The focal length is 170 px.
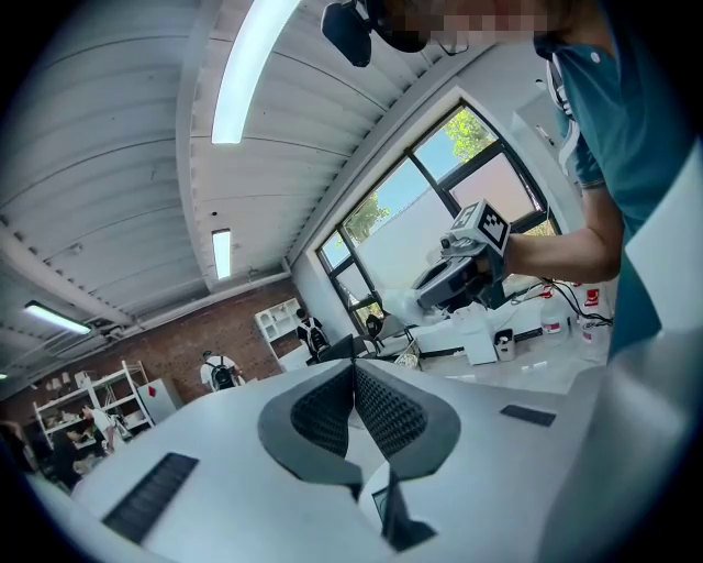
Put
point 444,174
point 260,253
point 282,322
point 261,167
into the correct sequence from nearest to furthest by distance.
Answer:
point 261,167 → point 444,174 → point 260,253 → point 282,322

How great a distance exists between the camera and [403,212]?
283.9 cm

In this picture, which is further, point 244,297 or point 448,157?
point 244,297

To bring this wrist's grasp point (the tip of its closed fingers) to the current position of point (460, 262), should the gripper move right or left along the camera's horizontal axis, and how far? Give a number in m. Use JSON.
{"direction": "right", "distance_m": 0.143}

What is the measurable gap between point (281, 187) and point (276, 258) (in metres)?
2.84

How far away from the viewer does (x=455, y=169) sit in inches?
80.47

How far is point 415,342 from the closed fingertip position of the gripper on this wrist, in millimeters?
3239

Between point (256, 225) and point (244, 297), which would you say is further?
point (244, 297)

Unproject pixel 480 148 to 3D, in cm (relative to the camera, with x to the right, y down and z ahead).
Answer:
(191.5, -190.9, 168.1)

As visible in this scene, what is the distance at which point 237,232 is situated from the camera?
9.155 feet

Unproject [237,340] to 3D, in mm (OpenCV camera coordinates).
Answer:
(-3050, 1681, 3822)

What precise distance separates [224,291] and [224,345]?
1.44 metres

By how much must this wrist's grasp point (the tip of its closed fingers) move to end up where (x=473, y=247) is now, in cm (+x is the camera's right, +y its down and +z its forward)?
(16.2, -9.5, 8.6)

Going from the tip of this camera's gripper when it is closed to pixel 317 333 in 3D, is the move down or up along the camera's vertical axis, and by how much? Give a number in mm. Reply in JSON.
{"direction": "down", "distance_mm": 1183}

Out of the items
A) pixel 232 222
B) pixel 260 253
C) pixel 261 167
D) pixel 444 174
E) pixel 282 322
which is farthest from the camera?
pixel 282 322

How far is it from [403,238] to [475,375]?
2.52 m

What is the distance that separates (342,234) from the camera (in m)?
3.93

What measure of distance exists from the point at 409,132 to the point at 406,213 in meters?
1.35

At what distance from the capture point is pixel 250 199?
228.8 cm

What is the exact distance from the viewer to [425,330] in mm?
2819

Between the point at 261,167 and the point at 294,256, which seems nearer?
the point at 261,167

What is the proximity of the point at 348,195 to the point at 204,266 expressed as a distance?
310.7 centimetres

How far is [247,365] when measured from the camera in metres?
3.69

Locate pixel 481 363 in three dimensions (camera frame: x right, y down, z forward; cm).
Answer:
(184.2, 119.9, 181.6)

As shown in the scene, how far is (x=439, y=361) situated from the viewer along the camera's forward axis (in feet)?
8.16

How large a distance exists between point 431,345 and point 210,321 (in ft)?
17.43

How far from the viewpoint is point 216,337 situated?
355.5cm
